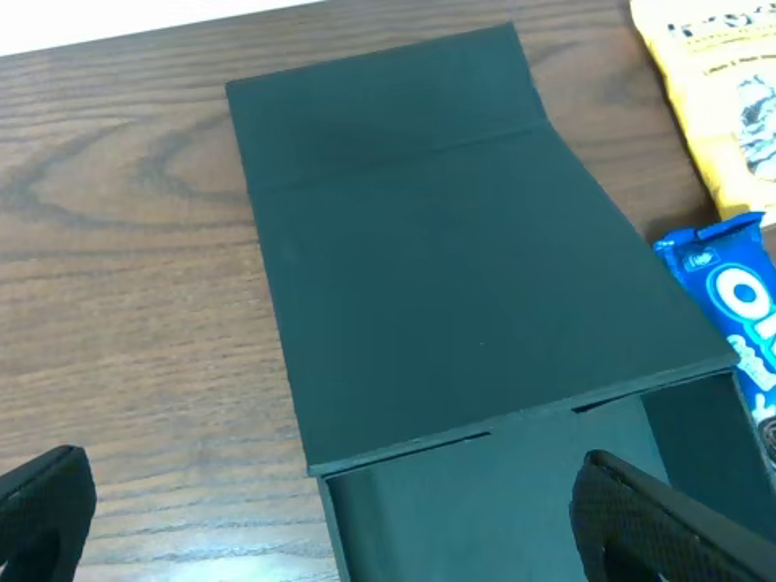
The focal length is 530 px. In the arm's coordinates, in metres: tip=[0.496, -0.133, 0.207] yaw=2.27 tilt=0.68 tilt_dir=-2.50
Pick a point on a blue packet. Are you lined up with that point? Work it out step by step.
Blue packet: at (715, 256)
Going straight down, the gripper lands at: (313, 440)
Gap right in the image ≈ 0.228 m
Gap up in the image ≈ 0.098 m
Image right, in the arm's axes = (cos(yaw), sin(yaw)) = (cos(2.27), sin(2.27)) = (-0.644, 0.765)
Image up, in the arm's axes = (-sin(yaw), cos(yaw)) = (-0.765, -0.644)
Move = gap right * image right + gap up * image up = 0.228 * (-0.644, 0.765) + 0.098 * (-0.765, -0.644) = (-0.222, 0.111) m
Goal = tip + move = (0.496, -0.133) + (-0.222, 0.111) = (0.274, -0.022) m
Length of the move = sqrt((-0.222)^2 + 0.111^2) = 0.248 m
Lined up (within 0.02 m)? 0.248 >= 0.02, so no
